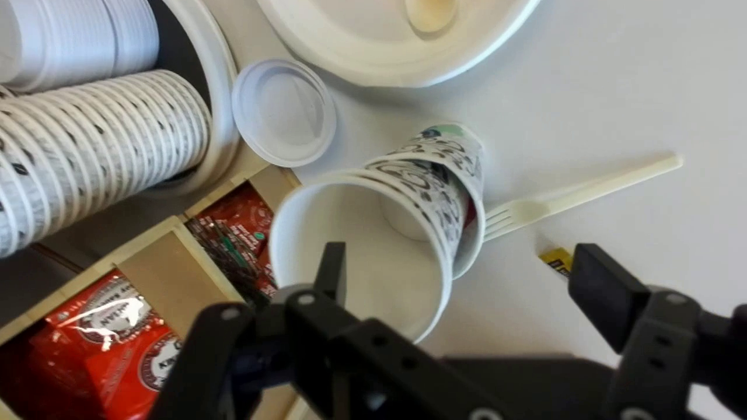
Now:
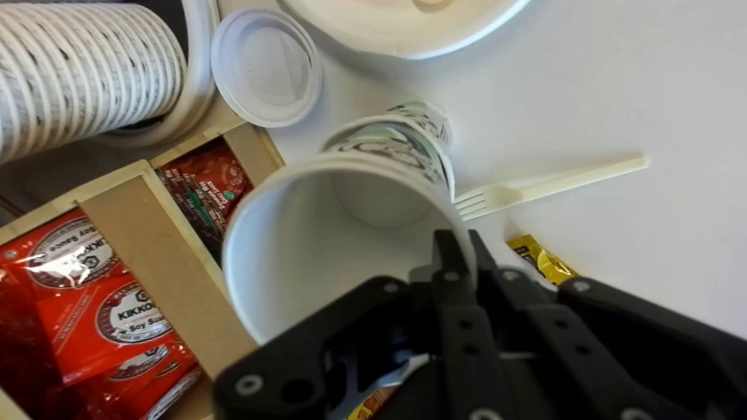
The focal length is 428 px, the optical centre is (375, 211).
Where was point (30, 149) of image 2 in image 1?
[76, 216]
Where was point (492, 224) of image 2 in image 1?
[521, 239]
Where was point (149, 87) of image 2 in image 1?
[178, 144]
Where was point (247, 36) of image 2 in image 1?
[263, 85]
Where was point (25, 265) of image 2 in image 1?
[76, 324]
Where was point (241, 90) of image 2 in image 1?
[263, 135]
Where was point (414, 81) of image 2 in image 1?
[428, 106]
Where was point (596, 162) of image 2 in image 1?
[625, 168]
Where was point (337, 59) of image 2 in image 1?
[348, 95]
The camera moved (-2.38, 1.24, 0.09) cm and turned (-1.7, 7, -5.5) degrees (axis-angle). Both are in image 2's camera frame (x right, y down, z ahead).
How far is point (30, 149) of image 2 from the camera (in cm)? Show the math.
In image 1: (76, 216)
Lens distortion: small
Corrected for the turn = (76, 216) rotated by (1.7, -7, 5.5) degrees = (-8, 169)
Shift in x = -8 - 30 = -38 px
Pixels from centre = -8 - 375 = -383 px
Depth = (focal length * move right - pixels from centre * move ahead) / shift = (428 * (-2.38) - (-383) * 0.09) / (-38) = (-1018.64 - (-34.47)) / (-38) = -984.17 / (-38) = 25.9 cm
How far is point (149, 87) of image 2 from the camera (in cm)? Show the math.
In image 1: (178, 144)
Lens distortion: small
Corrected for the turn = (178, 144) rotated by (1.7, -7, 5.5) degrees = (118, 103)
Shift in x = 118 - 149 = -31 px
Pixels from centre = 118 - 375 = -257 px
Depth = (focal length * move right - pixels from centre * move ahead) / shift = (428 * (-2.38) - (-257) * 0.09) / (-31) = (-1018.64 - (-23.13)) / (-31) = -995.51 / (-31) = 32.1 cm
